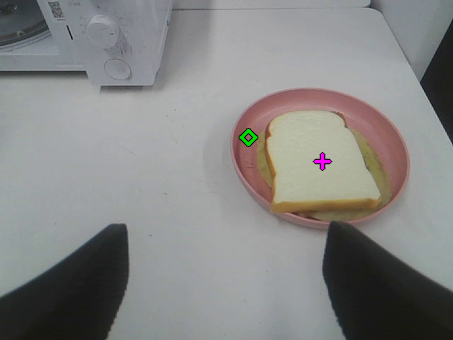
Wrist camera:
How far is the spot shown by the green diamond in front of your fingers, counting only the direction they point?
0.332 metres
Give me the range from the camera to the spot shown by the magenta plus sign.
0.379 metres
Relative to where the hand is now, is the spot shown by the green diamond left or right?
right
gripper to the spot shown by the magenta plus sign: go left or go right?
right
